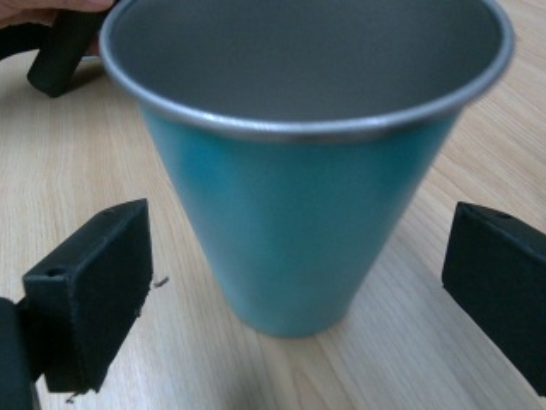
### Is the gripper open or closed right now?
The gripper is open, with its two dark jaws spread wide apart.

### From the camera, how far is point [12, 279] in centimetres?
~16.7 centimeters

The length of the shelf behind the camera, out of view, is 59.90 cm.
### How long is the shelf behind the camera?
59.90 cm

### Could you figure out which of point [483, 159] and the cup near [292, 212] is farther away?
Point [483, 159]

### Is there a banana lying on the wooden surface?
No, there isn't.

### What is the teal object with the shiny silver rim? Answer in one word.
Cup

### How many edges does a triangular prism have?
A triangular prism has nine edges.

